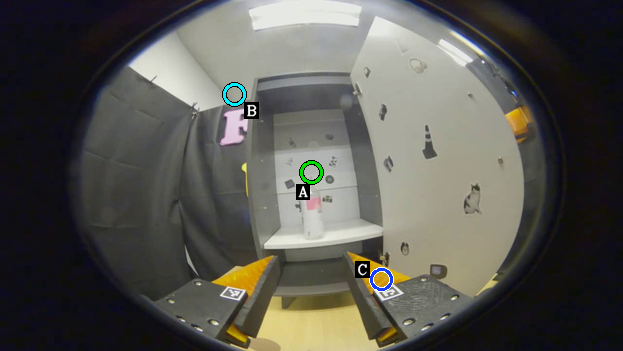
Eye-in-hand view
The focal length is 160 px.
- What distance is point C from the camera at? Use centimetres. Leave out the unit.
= 8.3
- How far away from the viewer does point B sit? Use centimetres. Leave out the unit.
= 242.2
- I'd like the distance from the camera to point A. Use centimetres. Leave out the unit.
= 73.8
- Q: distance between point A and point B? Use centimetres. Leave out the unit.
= 292.9
